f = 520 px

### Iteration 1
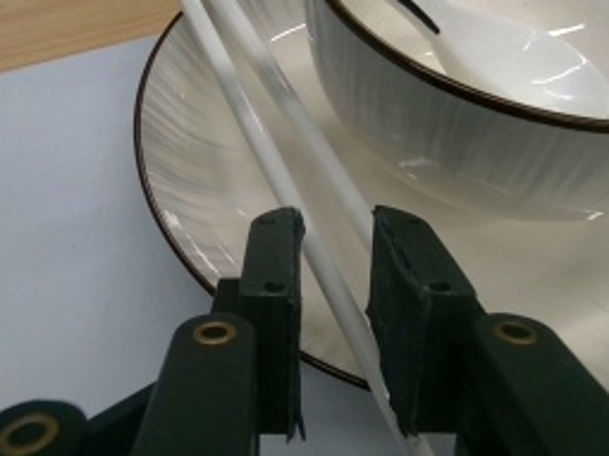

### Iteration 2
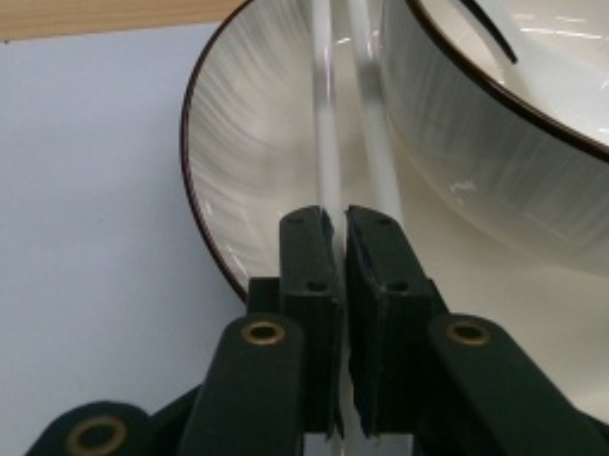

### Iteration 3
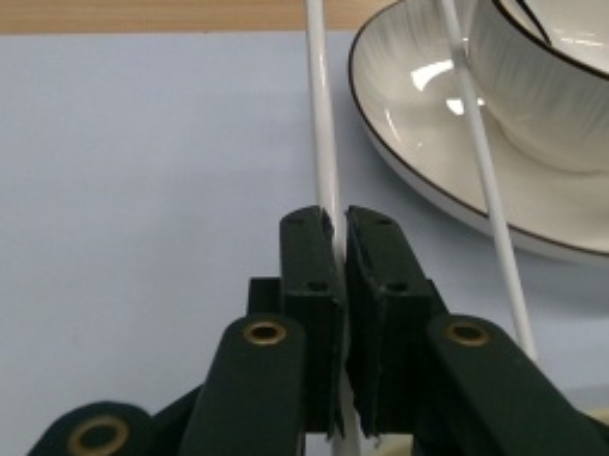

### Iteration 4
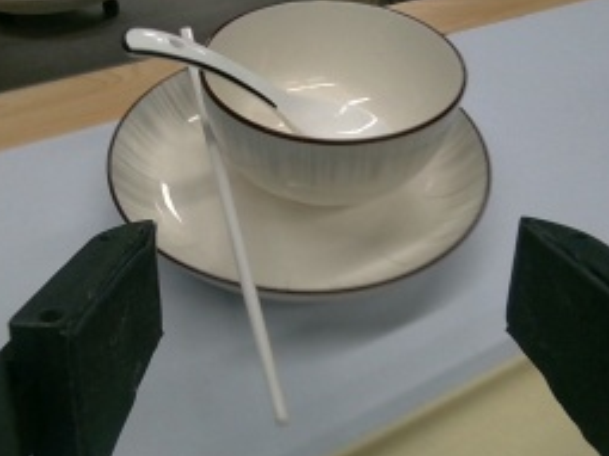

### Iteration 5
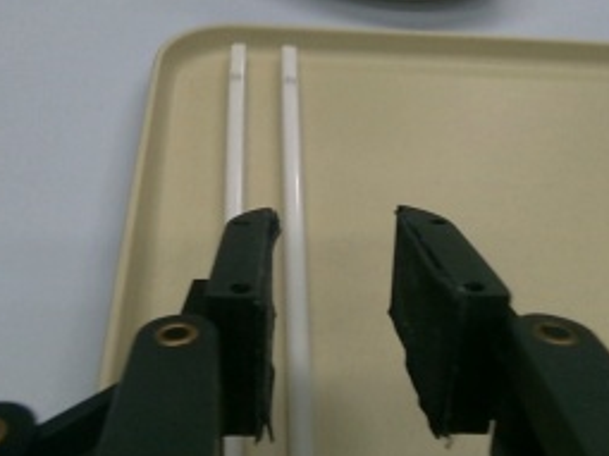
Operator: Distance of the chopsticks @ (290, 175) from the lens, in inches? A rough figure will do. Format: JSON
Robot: {"answer_in": 7}
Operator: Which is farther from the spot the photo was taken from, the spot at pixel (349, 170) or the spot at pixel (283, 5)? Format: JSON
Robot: {"answer": "spot at pixel (283, 5)"}
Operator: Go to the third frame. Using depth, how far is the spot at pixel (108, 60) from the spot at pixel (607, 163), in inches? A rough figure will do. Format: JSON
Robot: {"answer_in": 9}
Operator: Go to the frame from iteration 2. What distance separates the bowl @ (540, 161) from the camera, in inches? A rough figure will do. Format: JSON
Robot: {"answer_in": 3}
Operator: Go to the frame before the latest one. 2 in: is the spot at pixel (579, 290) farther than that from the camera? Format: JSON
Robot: {"answer": true}
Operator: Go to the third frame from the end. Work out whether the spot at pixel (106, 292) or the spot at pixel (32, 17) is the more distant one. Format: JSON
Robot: {"answer": "spot at pixel (32, 17)"}
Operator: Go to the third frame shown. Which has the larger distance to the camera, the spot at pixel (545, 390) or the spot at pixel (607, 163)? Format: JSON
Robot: {"answer": "spot at pixel (607, 163)"}
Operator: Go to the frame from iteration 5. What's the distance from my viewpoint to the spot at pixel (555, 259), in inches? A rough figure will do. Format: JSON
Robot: {"answer_in": 7}
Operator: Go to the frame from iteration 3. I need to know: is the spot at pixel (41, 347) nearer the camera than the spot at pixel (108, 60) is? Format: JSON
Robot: {"answer": true}
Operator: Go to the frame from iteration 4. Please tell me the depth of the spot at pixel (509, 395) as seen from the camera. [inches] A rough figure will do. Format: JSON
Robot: {"answer_in": 8}
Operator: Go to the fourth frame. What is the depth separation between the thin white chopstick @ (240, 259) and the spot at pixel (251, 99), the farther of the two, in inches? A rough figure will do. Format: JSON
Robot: {"answer_in": 2}
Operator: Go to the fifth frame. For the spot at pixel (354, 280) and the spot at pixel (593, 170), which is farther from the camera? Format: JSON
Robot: {"answer": "spot at pixel (593, 170)"}
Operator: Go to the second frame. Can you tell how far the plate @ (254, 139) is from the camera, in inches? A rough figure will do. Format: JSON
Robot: {"answer_in": 6}
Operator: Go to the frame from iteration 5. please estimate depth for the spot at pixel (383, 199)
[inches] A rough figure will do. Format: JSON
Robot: {"answer_in": 7}
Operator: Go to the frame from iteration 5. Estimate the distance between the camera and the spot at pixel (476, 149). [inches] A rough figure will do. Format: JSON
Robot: {"answer_in": 8}
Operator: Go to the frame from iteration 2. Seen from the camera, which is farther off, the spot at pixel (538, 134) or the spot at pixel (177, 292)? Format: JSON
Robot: {"answer": "spot at pixel (177, 292)"}
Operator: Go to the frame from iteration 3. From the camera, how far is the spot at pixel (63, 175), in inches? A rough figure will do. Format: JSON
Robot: {"answer_in": 8}
